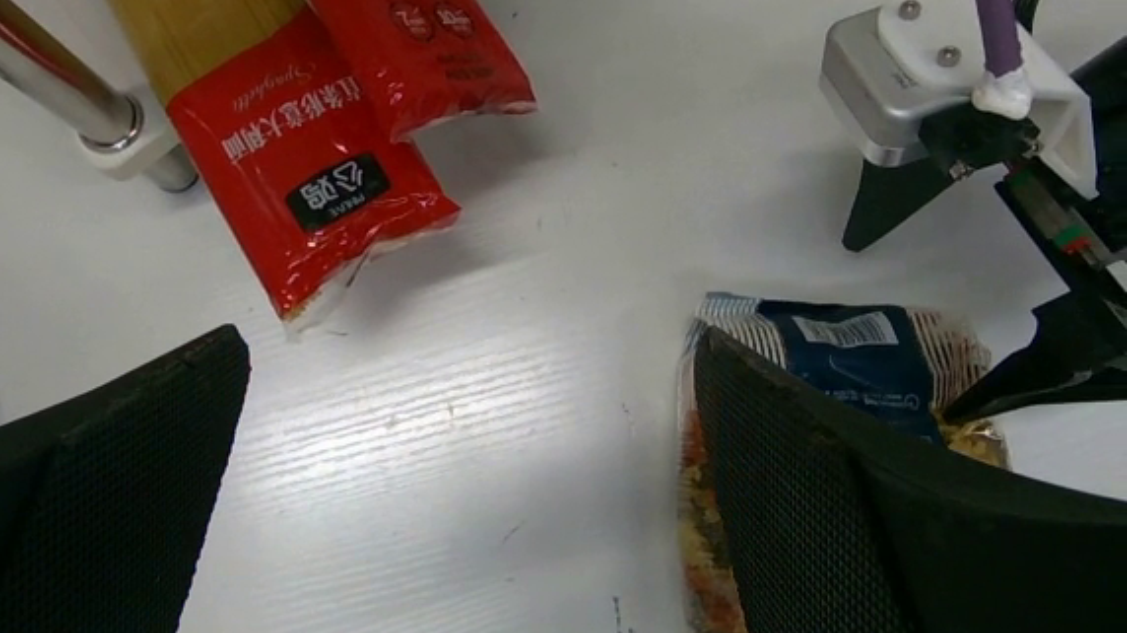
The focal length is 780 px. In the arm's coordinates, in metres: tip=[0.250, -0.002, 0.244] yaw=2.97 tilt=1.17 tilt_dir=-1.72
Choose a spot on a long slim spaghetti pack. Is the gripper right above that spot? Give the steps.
Long slim spaghetti pack: pixel (314, 190)
Where the gripper would land: (507, 421)
Offset right in the image: about -0.073 m
Offset up in the image: about 0.084 m
Image right, in the arm's axes = (cos(yaw), sin(yaw)) = (cos(2.97), sin(2.97)) = (-0.985, 0.171)
Image up, in the arm's axes = (-sin(yaw), cos(yaw)) = (-0.171, -0.985)
Move = offset right * image right + offset up * image up = -0.073 * (-0.985, 0.171) + 0.084 * (-0.171, -0.985) = (0.058, -0.095) m
Goal = tip + move = (0.250, -0.002) + (0.058, -0.095) = (0.308, -0.097) m
Distance to move = sqrt(0.058^2 + (-0.095)^2) = 0.111 m
Lined up (within 0.02 m)? 0.111 >= 0.02, so no
